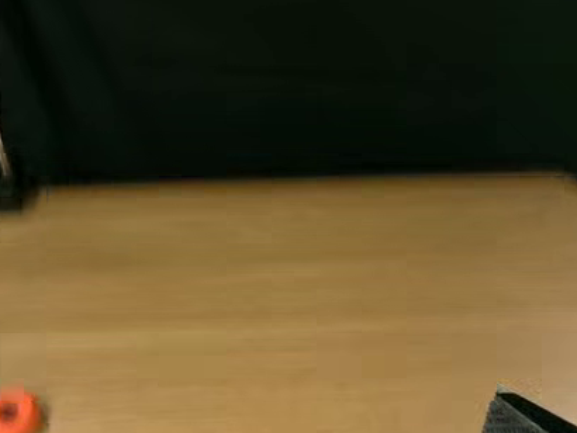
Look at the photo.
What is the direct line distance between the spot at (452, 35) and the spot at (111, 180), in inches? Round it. 19 inches.
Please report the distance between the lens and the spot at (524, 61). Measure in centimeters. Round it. 72 centimeters.
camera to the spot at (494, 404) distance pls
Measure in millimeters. 97 millimeters.
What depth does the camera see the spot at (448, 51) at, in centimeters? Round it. 70 centimeters.
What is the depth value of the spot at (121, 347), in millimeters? 477 millimeters.
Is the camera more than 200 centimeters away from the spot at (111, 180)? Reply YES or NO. NO.
